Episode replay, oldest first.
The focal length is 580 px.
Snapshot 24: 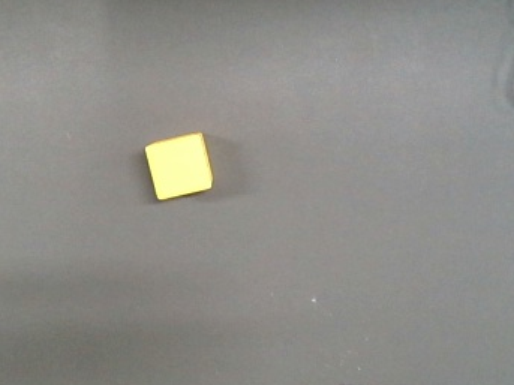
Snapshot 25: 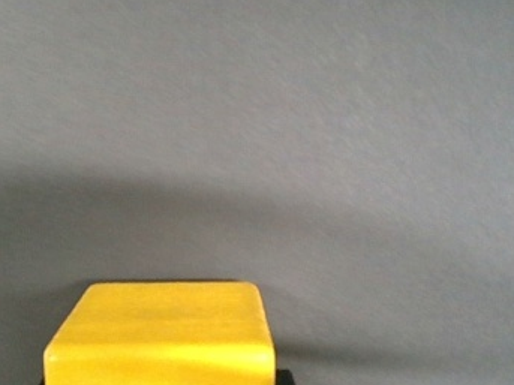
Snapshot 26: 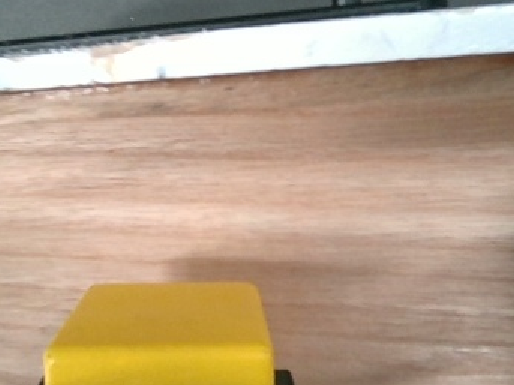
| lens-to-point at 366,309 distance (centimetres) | 19.9 |
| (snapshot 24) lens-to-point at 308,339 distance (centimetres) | 60.1 |
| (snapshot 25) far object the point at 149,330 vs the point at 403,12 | point at 403,12 |
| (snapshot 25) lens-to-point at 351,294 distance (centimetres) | 18.6 |
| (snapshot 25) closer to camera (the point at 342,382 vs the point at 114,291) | point at 114,291 |
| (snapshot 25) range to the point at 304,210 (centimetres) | 18.1 |
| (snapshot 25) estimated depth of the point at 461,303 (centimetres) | 19.0 |
